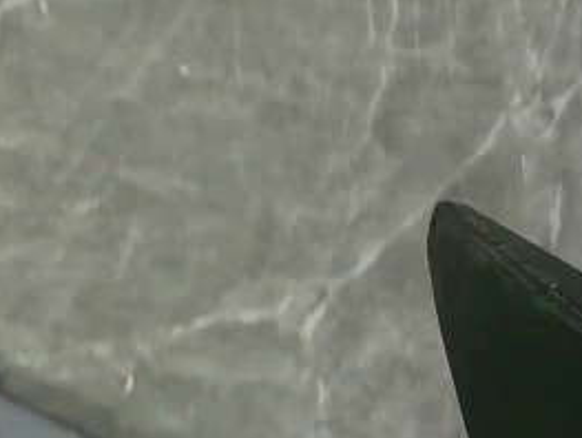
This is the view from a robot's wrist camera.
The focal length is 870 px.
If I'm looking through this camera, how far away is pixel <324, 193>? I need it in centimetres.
I'd estimate 44.1 centimeters.

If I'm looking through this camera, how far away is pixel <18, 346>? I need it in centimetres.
I'd estimate 39.2 centimeters.

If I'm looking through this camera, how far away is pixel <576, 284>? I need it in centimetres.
I'd estimate 10.9 centimeters.

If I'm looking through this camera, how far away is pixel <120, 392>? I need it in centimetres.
I'd estimate 40.2 centimeters.

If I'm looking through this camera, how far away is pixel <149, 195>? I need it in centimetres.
I'd estimate 41.7 centimeters.

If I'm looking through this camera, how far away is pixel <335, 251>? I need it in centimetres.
I'd estimate 43.9 centimeters.

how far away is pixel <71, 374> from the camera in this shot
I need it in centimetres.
About 39.7 centimeters from the camera.

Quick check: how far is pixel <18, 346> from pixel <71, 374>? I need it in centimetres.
About 2.7 centimeters apart.

